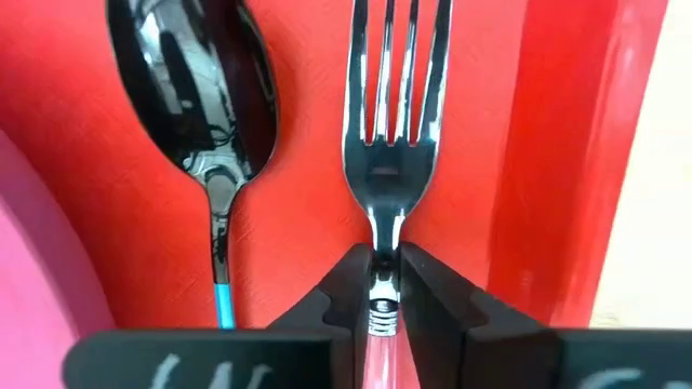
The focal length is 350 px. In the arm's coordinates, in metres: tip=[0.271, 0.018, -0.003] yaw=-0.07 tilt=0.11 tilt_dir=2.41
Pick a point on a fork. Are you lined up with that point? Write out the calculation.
Fork: pixel (387, 166)
Going straight down, the gripper lands at: (381, 246)
Offset right in the picture ≈ 0.001 m
Offset up in the picture ≈ 0.029 m
Picture right, in the arm's axes = (cos(yaw), sin(yaw)) = (cos(-0.07), sin(-0.07)) = (0.998, -0.070)
Picture up, in the arm's axes = (-sin(yaw), cos(yaw)) = (0.070, 0.998)
Move = offset right × picture right + offset up × picture up = 0.001 × (0.998, -0.070) + 0.029 × (0.070, 0.998) = (0.003, 0.029) m
New position = tip + move = (0.271, 0.018) + (0.003, 0.029) = (0.274, 0.047) m
Length of the move = √(0.003² + 0.029²) = 0.029 m
Lined up (within 0.02 m)? 0.029 ≥ 0.02, so no
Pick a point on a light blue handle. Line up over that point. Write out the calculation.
Light blue handle: pixel (222, 287)
Going straight down, the gripper lands at: (381, 246)
Offset right in the picture ≈ -0.052 m
Offset up in the picture ≈ -0.014 m
Picture right, in the arm's axes = (cos(yaw), sin(yaw)) = (cos(-0.07), sin(-0.07)) = (0.998, -0.070)
Picture up, in the arm's axes = (-sin(yaw), cos(yaw)) = (0.070, 0.998)
Move = offset right × picture right + offset up × picture up = -0.052 × (0.998, -0.070) + (-0.014) × (0.070, 0.998) = (-0.053, -0.010) m
New position = tip + move = (0.271, 0.018) + (-0.053, -0.010) = (0.218, 0.008) m
Length of the move = √((-0.053)² + (-0.010)²) = 0.054 m
Lined up before moving (within 0.02 m)? 0.054 ≥ 0.02, so no
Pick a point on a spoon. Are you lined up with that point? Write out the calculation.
Spoon: pixel (190, 53)
Going straight down, the gripper lands at: (381, 246)
Offset right in the picture ≈ -0.046 m
Offset up in the picture ≈ 0.058 m
Picture right, in the arm's axes = (cos(yaw), sin(yaw)) = (cos(-0.07), sin(-0.07)) = (0.998, -0.070)
Picture up, in the arm's axes = (-sin(yaw), cos(yaw)) = (0.070, 0.998)
Move = offset right × picture right + offset up × picture up = -0.046 × (0.998, -0.070) + 0.058 × (0.070, 0.998) = (-0.042, 0.061) m
New position = tip + move = (0.271, 0.018) + (-0.042, 0.061) = (0.229, 0.079) m
Length of the move = √((-0.042)² + 0.061²) = 0.074 m
Lined up (within 0.02 m)? 0.074 ≥ 0.02, so no
